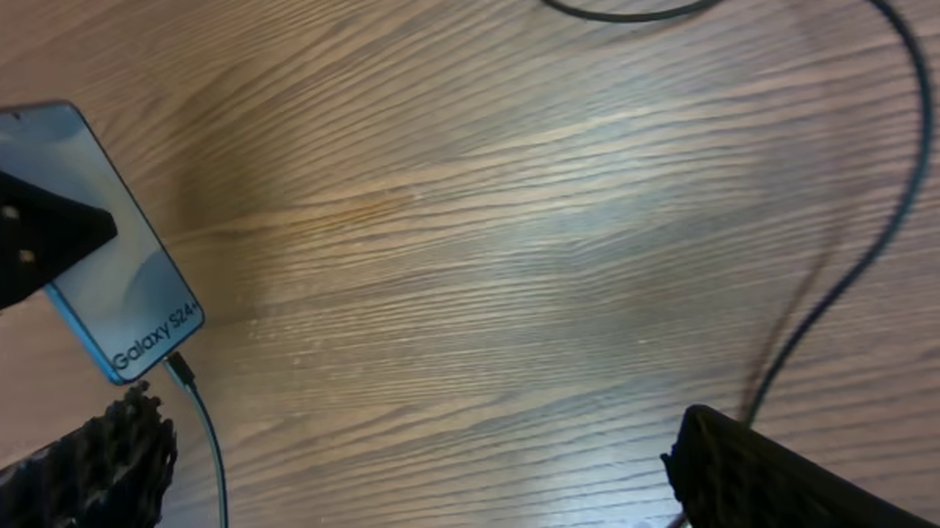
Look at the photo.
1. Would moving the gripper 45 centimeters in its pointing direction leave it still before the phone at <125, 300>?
no
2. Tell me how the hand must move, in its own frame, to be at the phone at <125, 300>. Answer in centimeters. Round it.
It's 18 centimeters left, 8 centimeters down and 18 centimeters forward.
